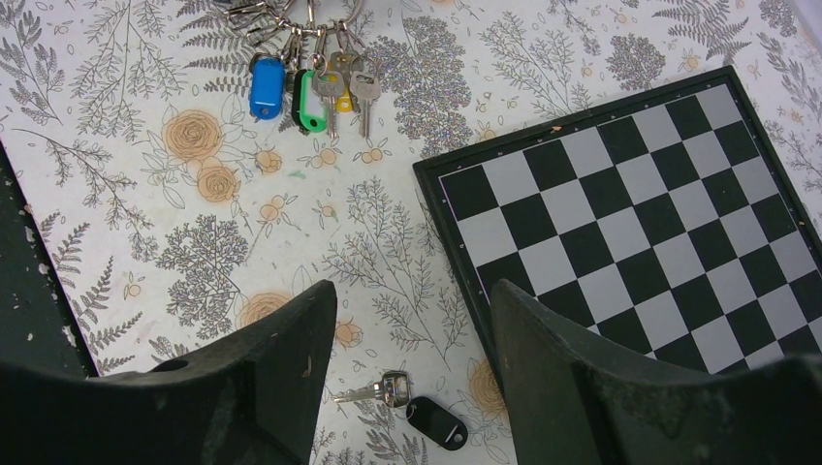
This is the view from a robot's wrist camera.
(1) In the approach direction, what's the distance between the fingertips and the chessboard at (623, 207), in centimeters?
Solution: 14.9 cm.
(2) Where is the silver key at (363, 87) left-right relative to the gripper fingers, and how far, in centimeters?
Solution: I'd say 4.0 cm left.
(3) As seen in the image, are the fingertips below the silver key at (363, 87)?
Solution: Yes.
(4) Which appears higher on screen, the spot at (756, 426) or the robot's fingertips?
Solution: In the photo, the robot's fingertips appear higher than the spot at (756, 426).
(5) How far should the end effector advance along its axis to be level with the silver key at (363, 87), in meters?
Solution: The silver key at (363, 87): 0.224 m.
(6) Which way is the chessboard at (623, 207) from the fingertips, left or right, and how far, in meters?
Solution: Estimate: 0.167 m right.
